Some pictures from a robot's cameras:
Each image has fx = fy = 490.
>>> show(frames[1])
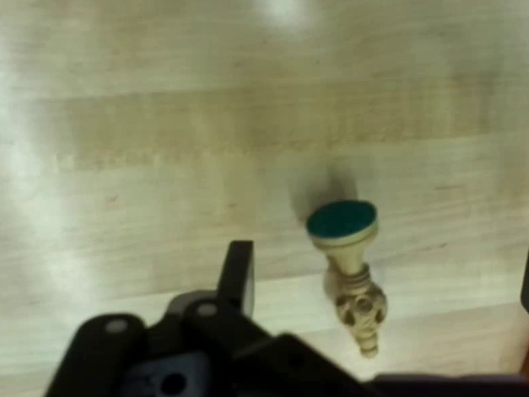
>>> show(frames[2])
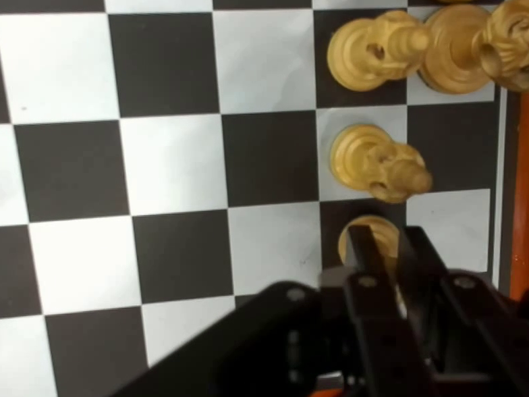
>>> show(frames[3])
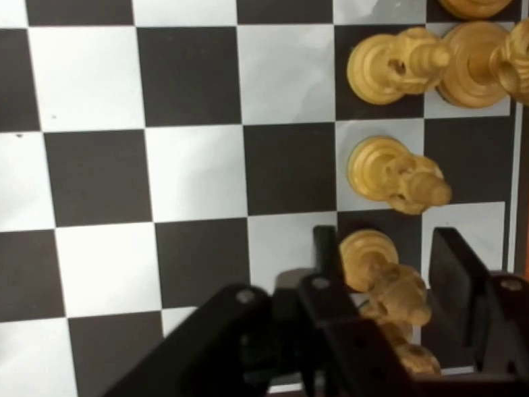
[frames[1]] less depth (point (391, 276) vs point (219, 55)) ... point (219, 55)
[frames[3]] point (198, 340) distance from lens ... 4.0 inches
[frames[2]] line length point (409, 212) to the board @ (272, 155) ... 2.7 inches
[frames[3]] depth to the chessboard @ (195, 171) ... 8.4 inches
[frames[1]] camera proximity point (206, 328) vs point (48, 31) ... point (206, 328)
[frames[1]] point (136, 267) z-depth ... 7.8 inches
